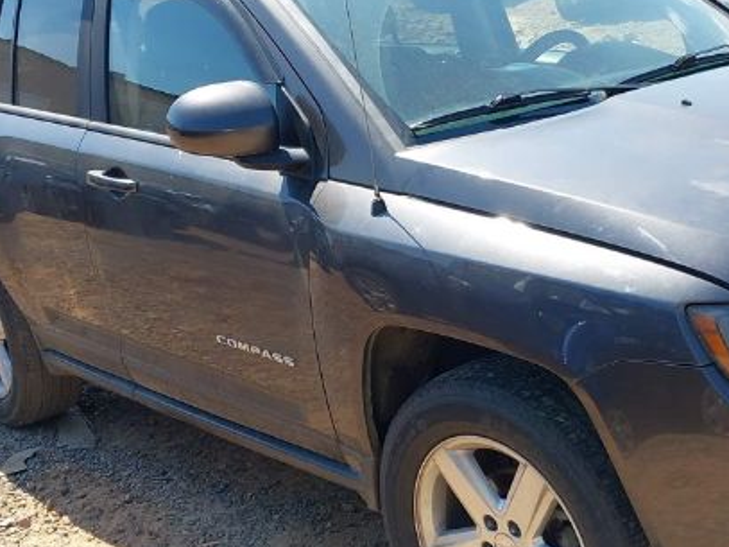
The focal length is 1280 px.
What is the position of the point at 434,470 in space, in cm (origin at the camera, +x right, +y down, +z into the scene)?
(17, 49, 316)

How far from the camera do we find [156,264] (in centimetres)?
396

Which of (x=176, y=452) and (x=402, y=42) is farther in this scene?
(x=176, y=452)

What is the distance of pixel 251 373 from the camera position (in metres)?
3.74

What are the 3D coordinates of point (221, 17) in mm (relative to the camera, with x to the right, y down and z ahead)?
(-401, -725, 3742)

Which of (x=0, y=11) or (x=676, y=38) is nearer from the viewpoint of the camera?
(x=676, y=38)

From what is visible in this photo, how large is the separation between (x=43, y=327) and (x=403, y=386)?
6.45ft

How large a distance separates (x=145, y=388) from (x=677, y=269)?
2286mm

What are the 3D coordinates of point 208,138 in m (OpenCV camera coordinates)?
(-0.38, -0.33, 3.27)

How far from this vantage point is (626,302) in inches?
102

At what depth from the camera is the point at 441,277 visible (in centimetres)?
295

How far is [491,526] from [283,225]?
969mm

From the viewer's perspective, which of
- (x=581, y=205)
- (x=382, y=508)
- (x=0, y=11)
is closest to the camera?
(x=581, y=205)

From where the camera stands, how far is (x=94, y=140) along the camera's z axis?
4.23 metres

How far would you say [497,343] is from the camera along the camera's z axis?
2.83 m

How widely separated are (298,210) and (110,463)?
2.15 m

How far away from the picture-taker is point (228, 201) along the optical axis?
3608 millimetres

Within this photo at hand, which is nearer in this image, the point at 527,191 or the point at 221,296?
the point at 527,191

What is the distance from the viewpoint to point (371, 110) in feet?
11.0

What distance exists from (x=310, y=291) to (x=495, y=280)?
0.69 metres

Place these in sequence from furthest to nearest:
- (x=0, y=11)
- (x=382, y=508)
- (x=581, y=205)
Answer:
(x=0, y=11), (x=382, y=508), (x=581, y=205)

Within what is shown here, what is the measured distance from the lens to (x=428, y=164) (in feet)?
10.3

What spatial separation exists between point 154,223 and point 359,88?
2.82 feet
